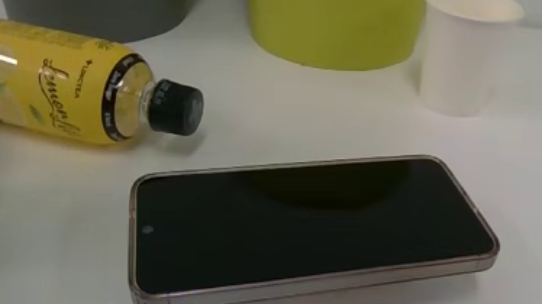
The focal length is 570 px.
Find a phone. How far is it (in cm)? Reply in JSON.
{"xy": [194, 239], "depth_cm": 24.2}
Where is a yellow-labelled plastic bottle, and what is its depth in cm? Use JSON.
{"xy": [76, 87], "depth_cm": 32.0}
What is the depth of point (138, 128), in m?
0.342
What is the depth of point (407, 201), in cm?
28.1
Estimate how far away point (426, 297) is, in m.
0.280
